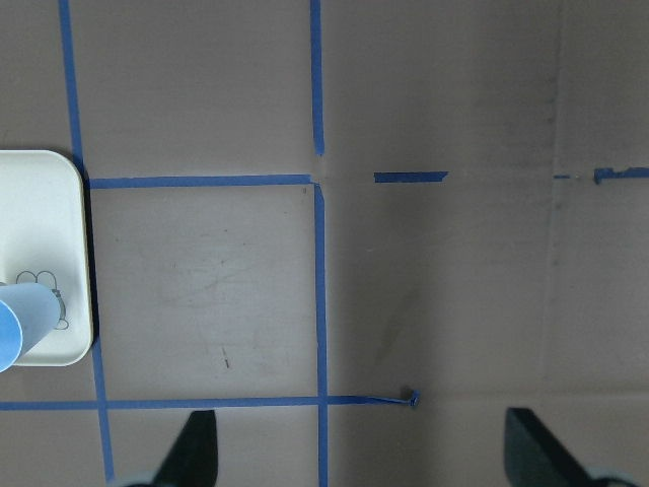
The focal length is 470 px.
Measured only along the gripper's pointing direction, how far away from the fingertips is the pale blue IKEA cup?
Options: 150 millimeters | 273 millimeters | 496 millimeters | 82 millimeters
273 millimeters
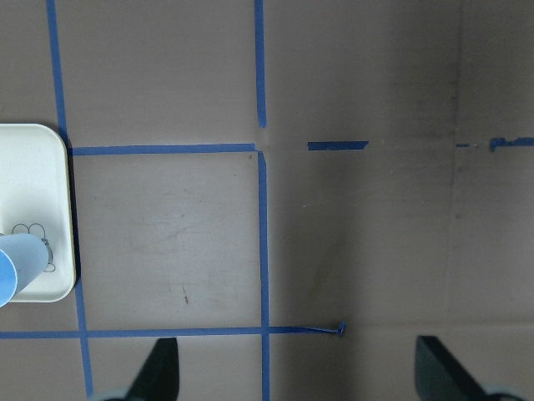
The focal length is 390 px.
Measured only along the gripper's pointing direction, how far away from the fingertips is the pale blue IKEA cup?
Options: 271 millimeters | 496 millimeters | 906 millimeters | 149 millimeters
271 millimeters
